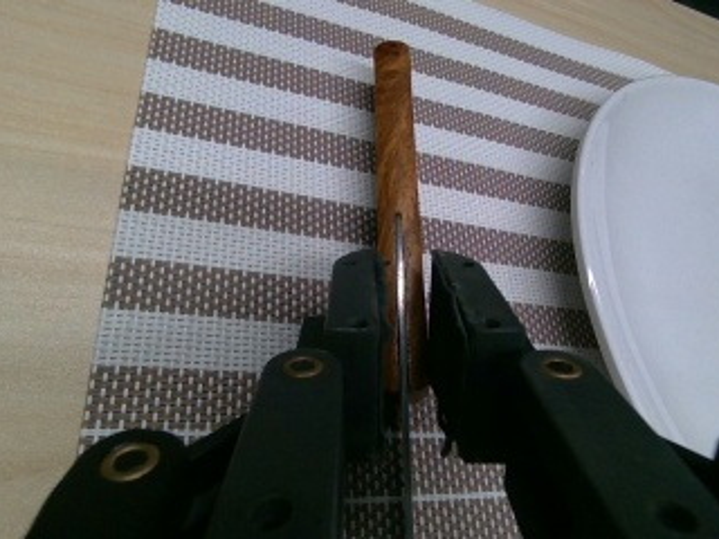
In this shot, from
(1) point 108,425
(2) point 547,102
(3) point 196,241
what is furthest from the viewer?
(2) point 547,102

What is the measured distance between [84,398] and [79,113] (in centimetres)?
6.5

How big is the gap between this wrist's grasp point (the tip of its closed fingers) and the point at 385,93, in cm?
5.4

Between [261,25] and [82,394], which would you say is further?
[261,25]

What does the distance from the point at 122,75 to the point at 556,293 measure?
0.128 metres

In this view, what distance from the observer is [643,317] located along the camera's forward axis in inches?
5.50

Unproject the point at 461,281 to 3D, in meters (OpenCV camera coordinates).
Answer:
(0.018, 0.002, 0.087)

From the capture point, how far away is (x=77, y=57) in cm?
11.6

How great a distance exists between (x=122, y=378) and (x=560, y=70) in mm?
189

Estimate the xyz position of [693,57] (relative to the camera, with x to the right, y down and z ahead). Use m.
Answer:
(0.170, -0.109, 0.245)

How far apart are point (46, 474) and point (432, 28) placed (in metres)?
0.171

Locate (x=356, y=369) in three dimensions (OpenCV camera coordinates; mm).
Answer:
(0, 15, 74)

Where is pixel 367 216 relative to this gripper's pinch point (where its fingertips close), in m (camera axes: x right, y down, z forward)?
(-0.009, -0.020, 0.014)

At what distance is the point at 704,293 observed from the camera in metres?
0.156

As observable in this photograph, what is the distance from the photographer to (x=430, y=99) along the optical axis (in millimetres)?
156

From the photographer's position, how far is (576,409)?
0.060 meters

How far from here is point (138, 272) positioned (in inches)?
3.92

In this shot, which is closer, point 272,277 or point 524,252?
point 272,277

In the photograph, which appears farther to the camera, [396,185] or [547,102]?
[547,102]

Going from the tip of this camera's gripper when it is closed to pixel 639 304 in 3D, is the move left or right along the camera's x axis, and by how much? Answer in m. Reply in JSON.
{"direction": "right", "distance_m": 0.071}

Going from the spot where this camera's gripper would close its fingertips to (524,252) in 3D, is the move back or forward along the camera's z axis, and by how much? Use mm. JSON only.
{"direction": "forward", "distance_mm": 29}

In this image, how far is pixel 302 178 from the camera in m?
0.124

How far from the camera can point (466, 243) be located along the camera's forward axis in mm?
135

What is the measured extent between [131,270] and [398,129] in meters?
0.067

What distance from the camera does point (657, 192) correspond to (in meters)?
0.167

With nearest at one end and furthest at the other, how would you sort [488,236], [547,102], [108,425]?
[108,425]
[488,236]
[547,102]

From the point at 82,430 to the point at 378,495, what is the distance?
0.183 ft
